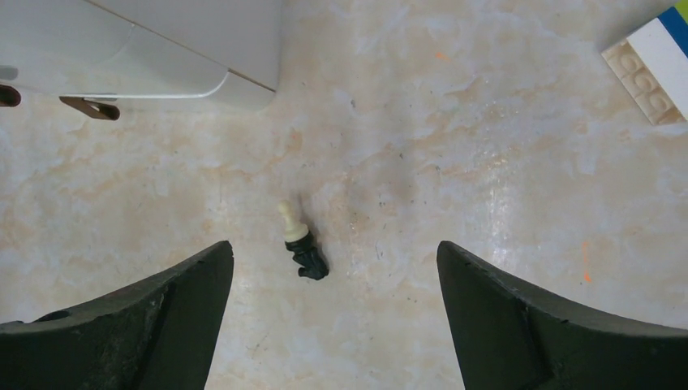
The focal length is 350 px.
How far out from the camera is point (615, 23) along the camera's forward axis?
0.24m

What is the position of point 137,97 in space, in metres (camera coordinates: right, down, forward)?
(-0.140, -0.067, 0.235)

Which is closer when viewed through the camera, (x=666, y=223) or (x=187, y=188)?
(x=666, y=223)

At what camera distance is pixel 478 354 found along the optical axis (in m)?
0.10

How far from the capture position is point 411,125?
273 millimetres

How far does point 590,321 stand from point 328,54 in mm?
259

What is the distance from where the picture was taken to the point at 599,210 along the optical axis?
25.4 cm

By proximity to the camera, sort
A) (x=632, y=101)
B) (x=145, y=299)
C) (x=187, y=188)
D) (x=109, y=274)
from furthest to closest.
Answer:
(x=109, y=274) → (x=187, y=188) → (x=632, y=101) → (x=145, y=299)

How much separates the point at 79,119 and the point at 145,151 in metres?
0.08

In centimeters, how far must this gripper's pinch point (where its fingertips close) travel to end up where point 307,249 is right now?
14.1

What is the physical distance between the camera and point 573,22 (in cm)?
24.3

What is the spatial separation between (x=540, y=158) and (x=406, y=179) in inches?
3.92

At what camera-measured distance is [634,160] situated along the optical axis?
0.806 feet

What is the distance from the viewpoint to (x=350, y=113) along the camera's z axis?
281 mm

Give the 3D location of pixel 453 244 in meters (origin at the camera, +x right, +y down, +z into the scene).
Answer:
(0.042, 0.018, 0.135)

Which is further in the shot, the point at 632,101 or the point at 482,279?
the point at 632,101

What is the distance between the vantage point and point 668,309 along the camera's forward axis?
0.827ft

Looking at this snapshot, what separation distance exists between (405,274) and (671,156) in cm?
20.5

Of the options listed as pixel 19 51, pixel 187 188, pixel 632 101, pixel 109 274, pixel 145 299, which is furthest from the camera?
pixel 109 274

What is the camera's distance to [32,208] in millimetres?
353

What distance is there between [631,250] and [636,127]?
0.291 ft

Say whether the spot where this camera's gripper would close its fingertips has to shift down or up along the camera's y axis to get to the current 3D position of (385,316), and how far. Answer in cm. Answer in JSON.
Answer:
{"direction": "down", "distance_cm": 7.9}

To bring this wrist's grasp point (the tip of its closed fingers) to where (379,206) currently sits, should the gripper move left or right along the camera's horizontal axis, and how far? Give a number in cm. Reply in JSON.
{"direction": "right", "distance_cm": 3.2}

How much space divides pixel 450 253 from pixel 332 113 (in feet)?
0.60

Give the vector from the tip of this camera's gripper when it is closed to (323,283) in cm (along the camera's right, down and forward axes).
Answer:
(-1.4, 5.3, 15.3)

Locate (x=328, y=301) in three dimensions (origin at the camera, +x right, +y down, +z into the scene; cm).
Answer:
(-1.4, 8.9, 30.3)

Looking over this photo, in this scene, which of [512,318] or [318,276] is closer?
[512,318]
